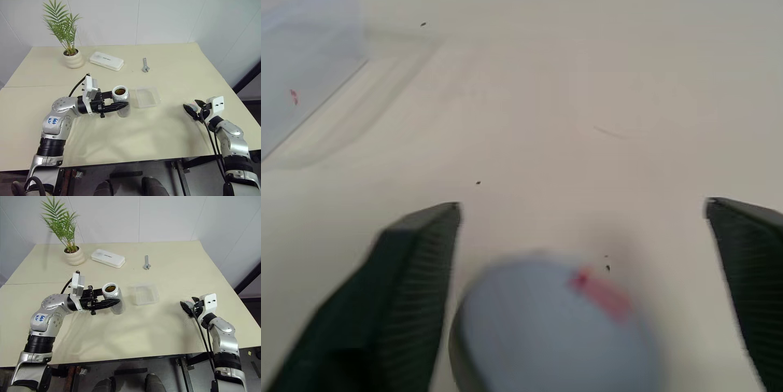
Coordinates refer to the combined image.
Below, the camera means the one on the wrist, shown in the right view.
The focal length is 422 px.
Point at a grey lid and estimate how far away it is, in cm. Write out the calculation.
Position in the image: (556, 360)
Endpoints: (450, 352), (660, 352)
Apparent size = 660 − 450 = 210 px
Actual size ≈ 4.6 cm
Depth = focal length × actual size / apparent size = 422 × 4.6 / 210 = 9.2 cm
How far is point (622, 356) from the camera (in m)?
0.089
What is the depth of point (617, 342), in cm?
9.1
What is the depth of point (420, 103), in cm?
19.0
